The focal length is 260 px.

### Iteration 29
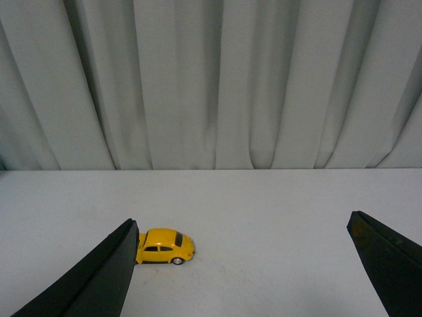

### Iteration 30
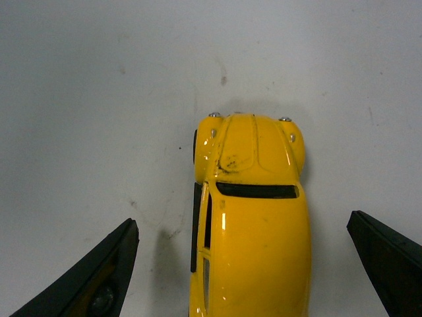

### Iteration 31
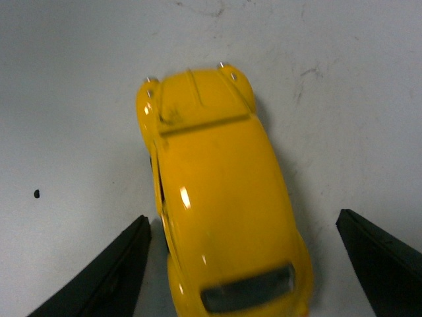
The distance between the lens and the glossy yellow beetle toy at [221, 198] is eight centimetres.
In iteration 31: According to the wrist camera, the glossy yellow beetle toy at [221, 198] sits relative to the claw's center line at two centimetres up.
